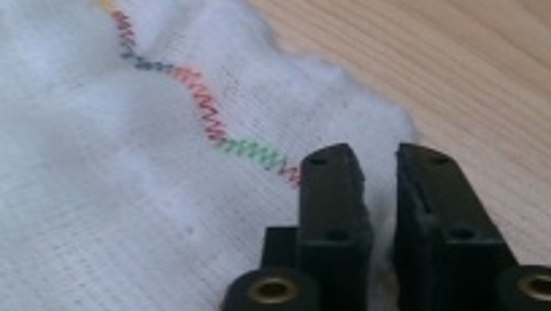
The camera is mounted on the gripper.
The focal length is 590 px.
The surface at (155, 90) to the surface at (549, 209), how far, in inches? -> 3.5 in
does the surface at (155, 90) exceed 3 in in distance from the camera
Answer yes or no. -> yes
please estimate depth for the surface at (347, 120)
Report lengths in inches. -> 4.6 in
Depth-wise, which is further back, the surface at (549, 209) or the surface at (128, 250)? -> the surface at (549, 209)
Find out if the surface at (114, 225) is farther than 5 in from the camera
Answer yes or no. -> no
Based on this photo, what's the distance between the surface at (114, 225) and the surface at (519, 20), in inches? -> 4.4 in
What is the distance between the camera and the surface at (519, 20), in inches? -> 5.7 in
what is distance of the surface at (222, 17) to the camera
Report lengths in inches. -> 5.3 in
